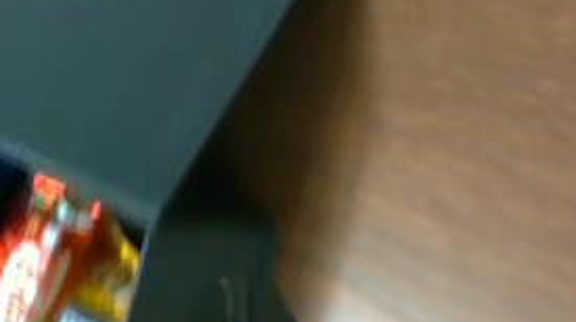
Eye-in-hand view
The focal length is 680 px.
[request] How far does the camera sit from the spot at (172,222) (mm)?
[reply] 245 mm
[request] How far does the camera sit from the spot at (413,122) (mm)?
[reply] 279 mm
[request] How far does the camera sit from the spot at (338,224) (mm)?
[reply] 294 mm
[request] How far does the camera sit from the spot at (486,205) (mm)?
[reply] 262 mm
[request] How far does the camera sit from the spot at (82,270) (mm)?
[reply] 308 mm
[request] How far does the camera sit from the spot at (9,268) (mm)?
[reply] 307 mm
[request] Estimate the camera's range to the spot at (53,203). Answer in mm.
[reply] 307 mm
